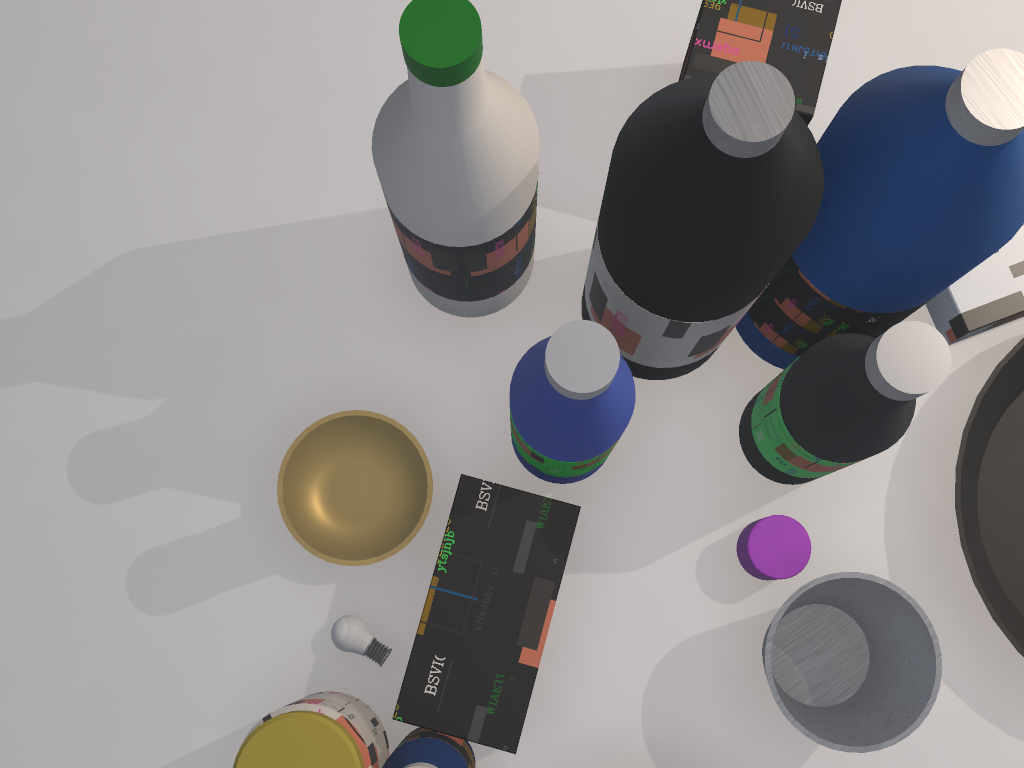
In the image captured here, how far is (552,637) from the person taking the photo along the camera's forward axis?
710mm

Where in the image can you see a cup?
(853, 662)

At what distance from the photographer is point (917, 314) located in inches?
29.19

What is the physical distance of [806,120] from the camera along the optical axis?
63.9cm

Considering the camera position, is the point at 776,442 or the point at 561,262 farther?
the point at 561,262

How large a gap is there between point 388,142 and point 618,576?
0.979 feet

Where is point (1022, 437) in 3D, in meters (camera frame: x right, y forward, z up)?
(0.296, 0.725, -0.031)

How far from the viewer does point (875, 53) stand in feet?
2.525

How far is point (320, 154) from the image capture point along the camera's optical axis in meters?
0.760

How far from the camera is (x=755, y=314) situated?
27.11 inches

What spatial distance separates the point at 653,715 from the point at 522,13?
0.428 m

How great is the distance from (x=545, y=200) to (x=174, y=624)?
329mm

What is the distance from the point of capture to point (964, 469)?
688 millimetres

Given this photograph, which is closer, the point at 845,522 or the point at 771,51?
the point at 771,51

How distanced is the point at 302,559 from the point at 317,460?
0.057 metres

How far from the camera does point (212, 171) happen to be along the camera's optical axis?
758mm

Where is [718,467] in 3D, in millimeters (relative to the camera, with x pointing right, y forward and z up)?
(120, 726, -48)

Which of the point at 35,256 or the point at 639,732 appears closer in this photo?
the point at 639,732
